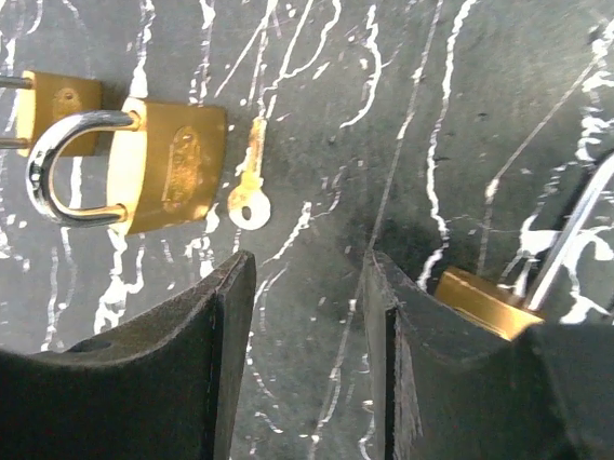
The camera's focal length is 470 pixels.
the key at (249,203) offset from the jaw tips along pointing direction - 37 mm
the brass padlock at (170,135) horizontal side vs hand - Left
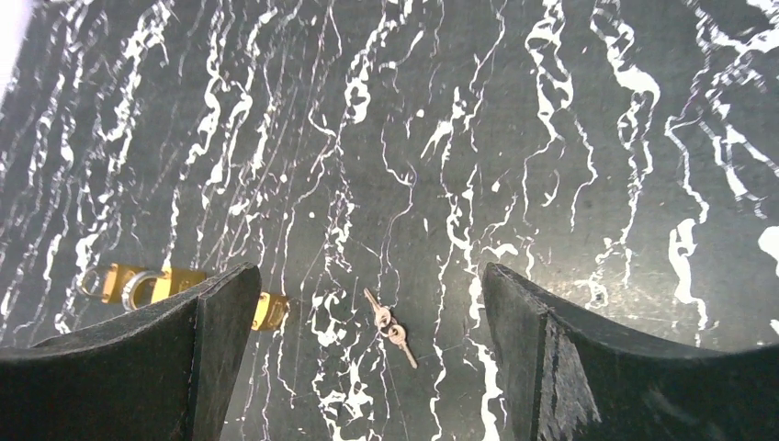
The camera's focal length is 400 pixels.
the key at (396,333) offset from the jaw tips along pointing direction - 45 mm
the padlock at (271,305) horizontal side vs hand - Left
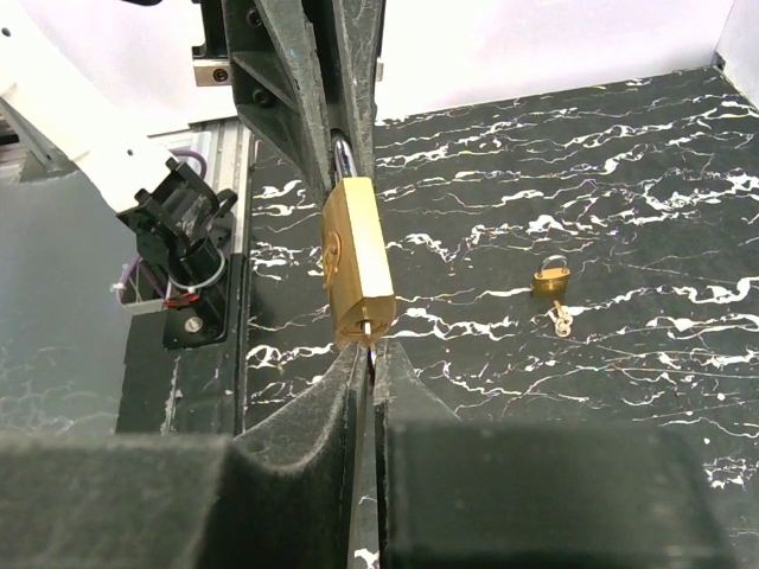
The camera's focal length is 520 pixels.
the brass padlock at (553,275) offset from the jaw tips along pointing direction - 266 mm
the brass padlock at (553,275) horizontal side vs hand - Right
